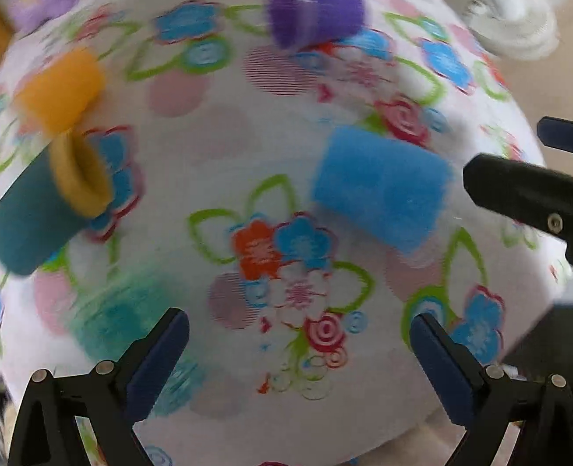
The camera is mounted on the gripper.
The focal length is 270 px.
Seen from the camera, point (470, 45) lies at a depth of 24.2 centimeters.
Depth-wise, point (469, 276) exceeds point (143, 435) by 4.6 centimeters.
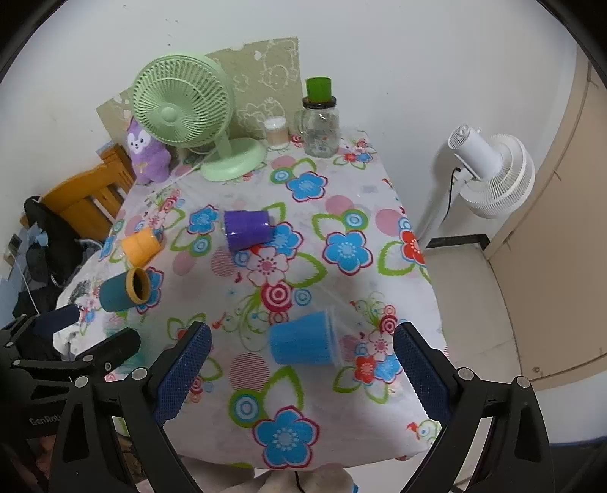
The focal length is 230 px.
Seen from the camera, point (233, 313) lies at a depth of 33.6 centimeters.
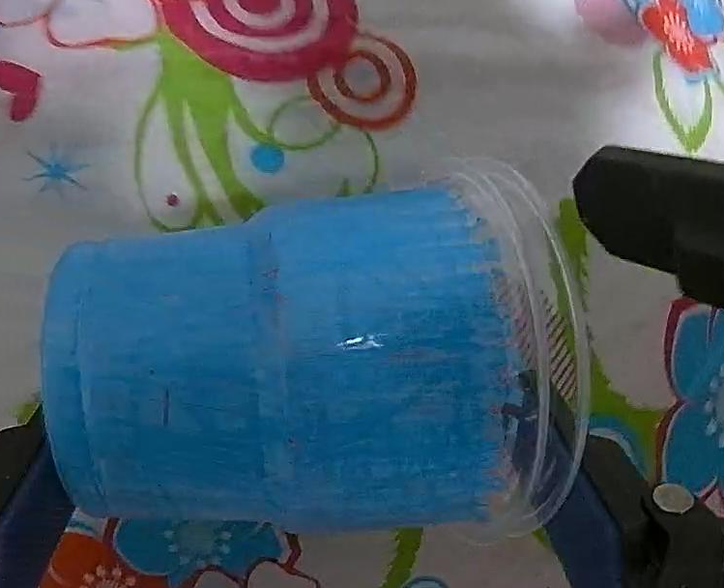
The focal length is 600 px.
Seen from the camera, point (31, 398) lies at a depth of 12.8 centimeters.
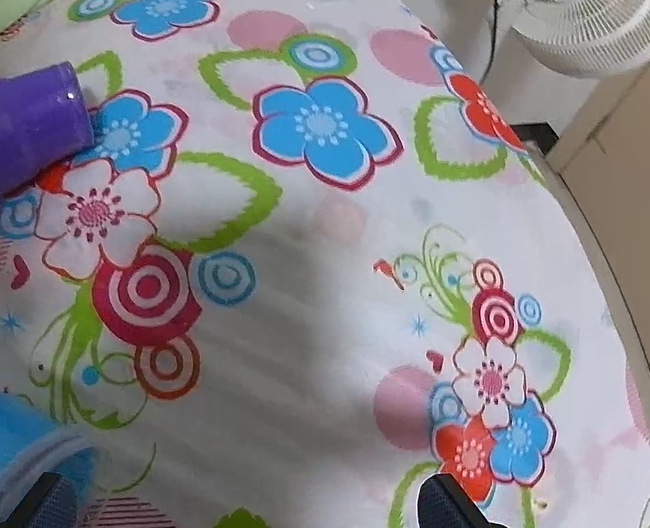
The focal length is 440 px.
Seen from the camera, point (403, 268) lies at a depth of 20.9 centimeters.
